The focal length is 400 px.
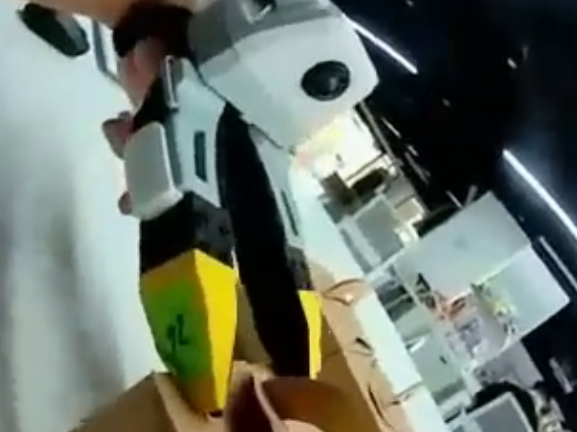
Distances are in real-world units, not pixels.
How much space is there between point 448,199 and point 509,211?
0.84 meters

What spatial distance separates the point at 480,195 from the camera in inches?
192.34

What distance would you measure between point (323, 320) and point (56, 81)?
332 mm

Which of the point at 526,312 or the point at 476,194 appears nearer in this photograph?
the point at 526,312

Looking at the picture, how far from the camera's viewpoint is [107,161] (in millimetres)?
334

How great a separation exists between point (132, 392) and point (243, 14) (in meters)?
0.15

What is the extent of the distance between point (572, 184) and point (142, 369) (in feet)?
12.57

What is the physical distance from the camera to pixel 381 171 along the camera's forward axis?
5249mm

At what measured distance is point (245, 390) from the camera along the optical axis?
13.6 cm

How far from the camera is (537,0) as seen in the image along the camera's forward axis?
2046mm

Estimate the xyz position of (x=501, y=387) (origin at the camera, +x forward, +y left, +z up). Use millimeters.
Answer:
(2257, -1441, -1102)

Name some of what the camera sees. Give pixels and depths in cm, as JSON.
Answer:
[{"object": "handle", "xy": [272, 419], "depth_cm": 12.9}]

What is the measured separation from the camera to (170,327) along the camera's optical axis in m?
0.12

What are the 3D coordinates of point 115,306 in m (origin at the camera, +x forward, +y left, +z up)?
(0.227, 0.106, -0.053)

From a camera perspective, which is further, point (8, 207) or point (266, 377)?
point (8, 207)

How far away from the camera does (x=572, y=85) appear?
2266mm

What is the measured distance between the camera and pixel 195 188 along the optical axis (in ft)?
0.45

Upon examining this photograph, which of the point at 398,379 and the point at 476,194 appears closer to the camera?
the point at 398,379
